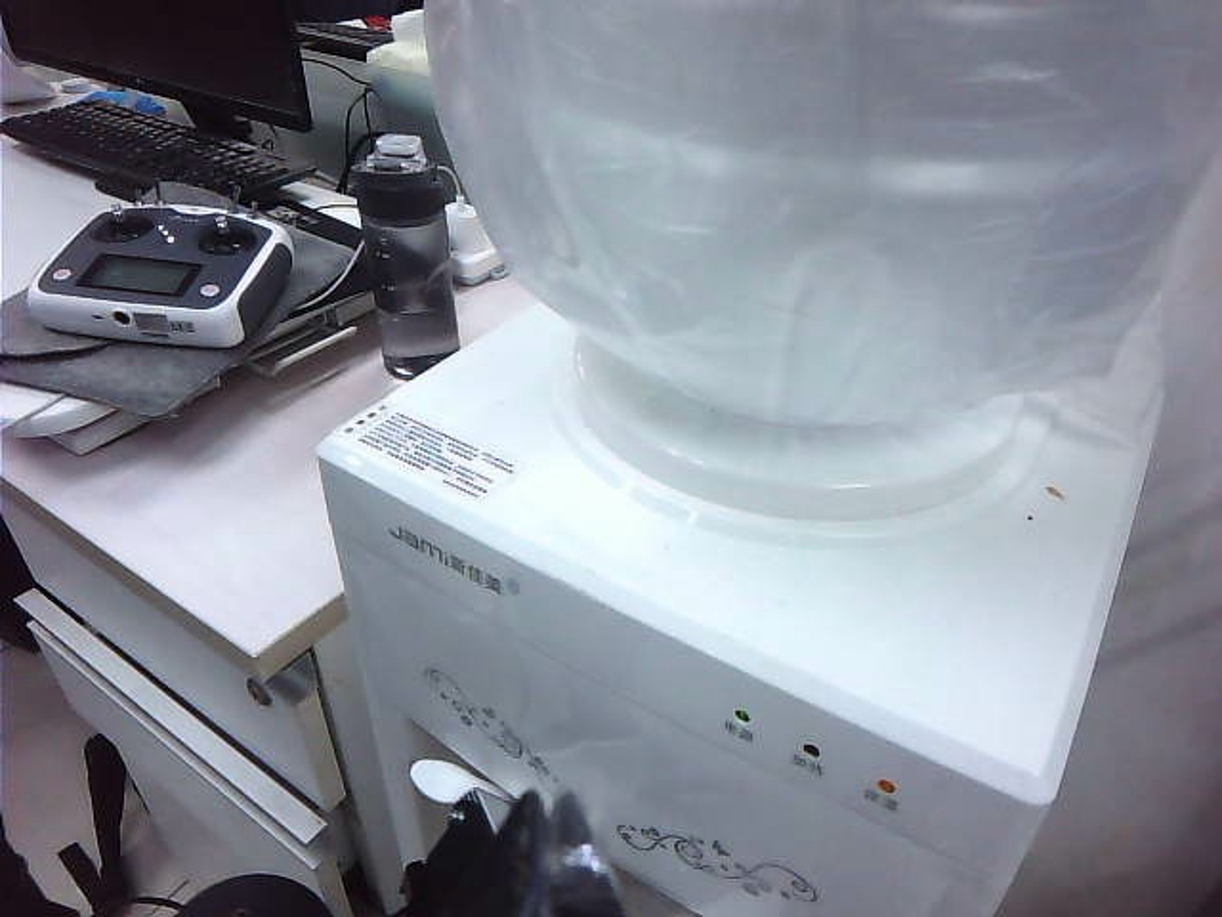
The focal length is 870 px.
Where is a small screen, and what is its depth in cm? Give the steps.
Pixel: (159, 274)
Edge pixels: (86, 269), (189, 281)
Size in the image = √((189 − 86)² + (281 − 269)²) = 104 px
Physical size ≈ 8.3 cm
Depth = focal length × physical size / size in the image = 870 × 8.3 / 104 = 69.4 cm
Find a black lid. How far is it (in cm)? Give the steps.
Pixel: (400, 193)
Edge pixels: (353, 190), (448, 198)
Size in the image = √((448 − 353)² + (198 − 190)²) = 95 px
Physical size ≈ 7.5 cm
Depth = focal length × physical size / size in the image = 870 × 7.5 / 95 = 68.7 cm
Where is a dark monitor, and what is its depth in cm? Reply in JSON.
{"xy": [165, 46], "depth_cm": 95.0}
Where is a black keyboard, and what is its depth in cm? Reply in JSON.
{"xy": [136, 140], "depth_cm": 104.2}
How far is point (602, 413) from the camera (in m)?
0.361
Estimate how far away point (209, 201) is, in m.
0.810
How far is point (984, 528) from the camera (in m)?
0.325
